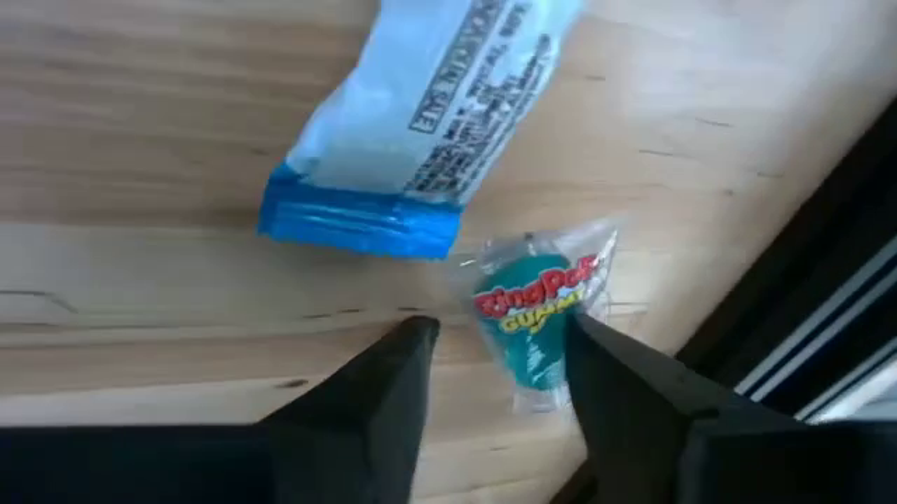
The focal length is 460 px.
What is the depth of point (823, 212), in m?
0.12
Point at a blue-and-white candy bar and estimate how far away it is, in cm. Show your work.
Location: (419, 119)
Edges: (349, 74), (495, 160)
Apparent size = √((495 - 349)² + (160 - 74)²) = 169 px
True size ≈ 2.4 cm
Distance = focal length × true size / apparent size = 460 × 2.4 / 169 = 6.5 cm
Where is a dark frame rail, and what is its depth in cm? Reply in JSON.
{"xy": [827, 266], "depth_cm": 11.8}
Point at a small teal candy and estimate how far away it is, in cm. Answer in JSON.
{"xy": [537, 315], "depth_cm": 9.9}
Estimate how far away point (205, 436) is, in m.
0.04
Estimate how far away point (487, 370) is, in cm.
12.1
